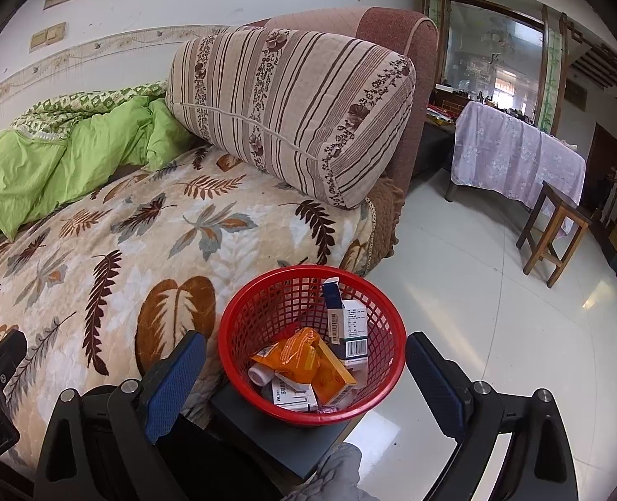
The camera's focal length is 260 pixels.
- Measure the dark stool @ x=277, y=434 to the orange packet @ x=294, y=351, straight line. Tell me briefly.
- It's about 165 mm.
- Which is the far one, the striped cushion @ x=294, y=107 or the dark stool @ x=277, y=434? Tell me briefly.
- The striped cushion lies farther out.
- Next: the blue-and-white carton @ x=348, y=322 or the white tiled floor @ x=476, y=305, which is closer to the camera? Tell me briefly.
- Looks like the blue-and-white carton.
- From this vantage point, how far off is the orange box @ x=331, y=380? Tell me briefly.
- Roughly 278 mm from the viewpoint.
